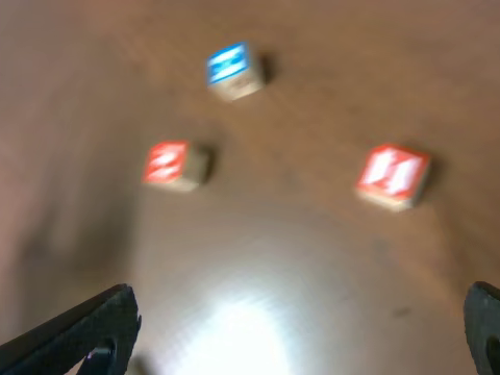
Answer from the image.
Input: Distance and direction, both horizontal and vertical, from the gripper's aim to the block @ column 234, row 78? In cm, please. Round it.
Output: 5 centimetres left; 4 centimetres up
Input: How much more forward travel do the fingers need to be level with the red-faced cube @ column 393, row 178? In cm, please. Round it.
Output: 12 centimetres
Input: sideways offset the red-faced cube @ column 393, row 178 vs gripper
In cm, please. Round it.
Output: 6 centimetres right
Input: How much reach is still needed along the approach axis to get level with the block @ column 234, row 78? In cm, please. Round it.
Output: 21 centimetres
